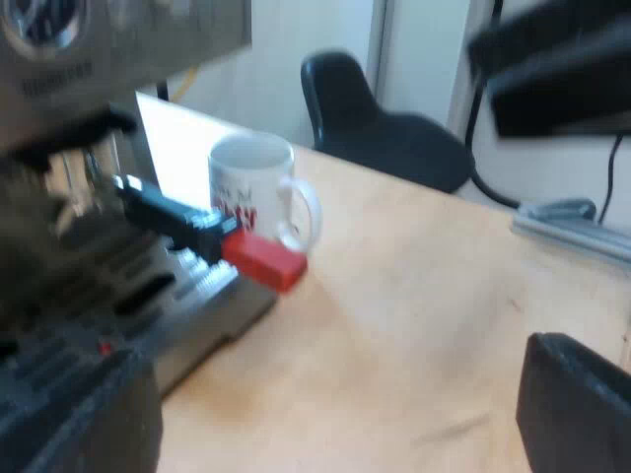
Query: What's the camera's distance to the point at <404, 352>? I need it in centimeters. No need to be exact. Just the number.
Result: 49
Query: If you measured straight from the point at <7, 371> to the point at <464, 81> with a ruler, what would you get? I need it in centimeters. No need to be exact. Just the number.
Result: 122
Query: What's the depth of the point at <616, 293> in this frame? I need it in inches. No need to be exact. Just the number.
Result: 22
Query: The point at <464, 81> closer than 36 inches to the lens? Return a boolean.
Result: false
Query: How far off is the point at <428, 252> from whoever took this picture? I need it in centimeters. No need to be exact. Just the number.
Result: 60
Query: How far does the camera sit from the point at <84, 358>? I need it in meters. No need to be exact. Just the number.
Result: 0.39
